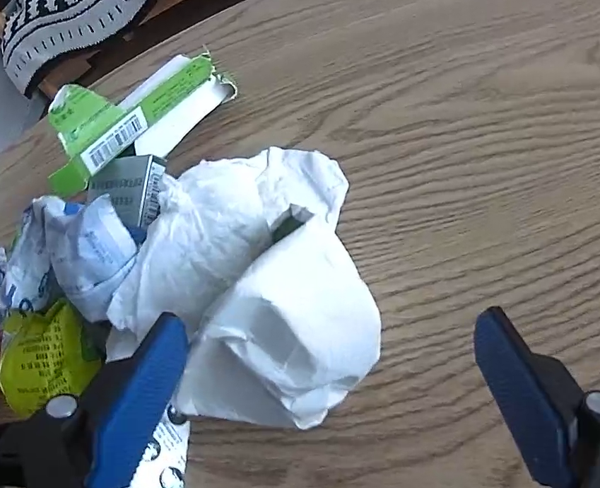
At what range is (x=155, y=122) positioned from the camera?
22.3 cm

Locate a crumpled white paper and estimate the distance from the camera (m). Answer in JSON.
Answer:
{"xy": [273, 280], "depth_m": 0.118}

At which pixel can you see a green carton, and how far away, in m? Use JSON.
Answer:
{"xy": [131, 124], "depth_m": 0.209}

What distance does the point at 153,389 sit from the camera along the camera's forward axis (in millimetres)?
95

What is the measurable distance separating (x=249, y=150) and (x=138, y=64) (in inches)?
8.49

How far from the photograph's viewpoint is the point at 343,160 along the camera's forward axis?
21.0cm

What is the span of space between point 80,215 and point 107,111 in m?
0.081

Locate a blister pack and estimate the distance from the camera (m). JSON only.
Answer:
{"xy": [160, 478], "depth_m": 0.156}

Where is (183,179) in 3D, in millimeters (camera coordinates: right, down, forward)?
(-43, -23, 155)

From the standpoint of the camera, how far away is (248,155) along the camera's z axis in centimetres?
24.2

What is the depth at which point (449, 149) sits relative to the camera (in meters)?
0.187

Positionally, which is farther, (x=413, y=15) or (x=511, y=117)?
(x=413, y=15)

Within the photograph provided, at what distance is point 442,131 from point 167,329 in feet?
0.500

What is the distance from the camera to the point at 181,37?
1.184 ft

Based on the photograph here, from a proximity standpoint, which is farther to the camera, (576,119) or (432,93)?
(432,93)

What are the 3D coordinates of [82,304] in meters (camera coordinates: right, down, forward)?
(-0.084, 0.025, 0.151)

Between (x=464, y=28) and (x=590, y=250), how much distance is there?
0.154m

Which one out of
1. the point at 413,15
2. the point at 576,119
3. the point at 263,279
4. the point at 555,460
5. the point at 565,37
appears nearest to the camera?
the point at 555,460

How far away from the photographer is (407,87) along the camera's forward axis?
0.216 m

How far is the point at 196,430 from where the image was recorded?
0.176 meters
